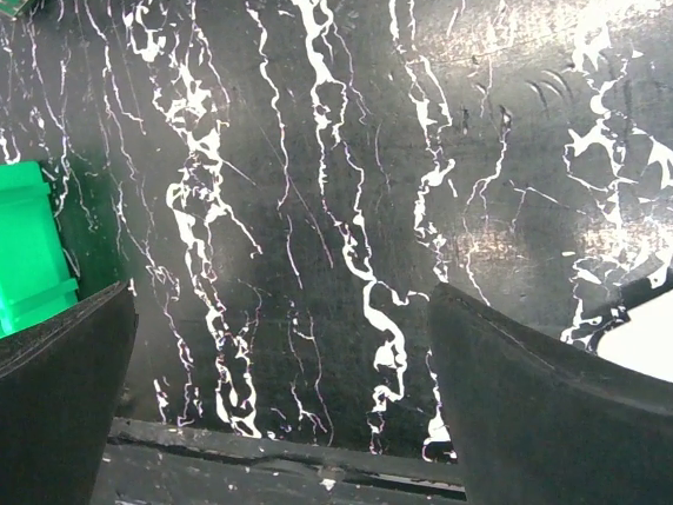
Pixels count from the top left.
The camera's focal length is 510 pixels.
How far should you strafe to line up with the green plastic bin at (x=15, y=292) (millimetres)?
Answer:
214 mm to the left
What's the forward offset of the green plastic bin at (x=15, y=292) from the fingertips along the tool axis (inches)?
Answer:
approx. 5.7 in
